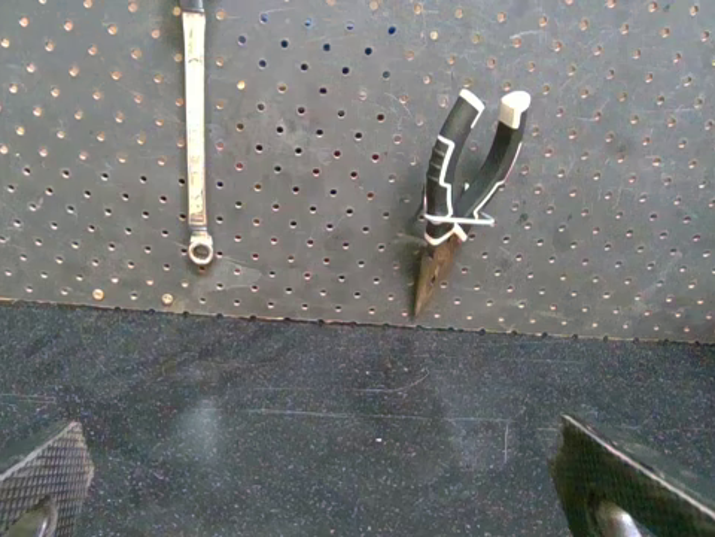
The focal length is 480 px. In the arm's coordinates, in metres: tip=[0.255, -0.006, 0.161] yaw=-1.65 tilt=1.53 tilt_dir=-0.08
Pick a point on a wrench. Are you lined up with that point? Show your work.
Wrench: pixel (195, 134)
Where the gripper would land, going straight down: below the image
Offset right in the image ≈ -0.090 m
Offset up in the image ≈ 0.246 m
Image right, in the arm's axes = (cos(yaw), sin(yaw)) = (cos(-1.65), sin(-1.65)) = (-0.079, -0.997)
Image up, in the arm's axes = (-sin(yaw), cos(yaw)) = (0.997, -0.079)
Move = offset right × image right + offset up × image up = -0.090 × (-0.079, -0.997) + 0.246 × (0.997, -0.079) = (0.252, 0.070) m
New position = tip + move = (0.255, -0.006) + (0.252, 0.070) = (0.507, 0.064) m
Length of the move = √(0.252² + 0.070²) = 0.262 m
Lined up (within 0.02 m)? 0.262 ≥ 0.02, so no
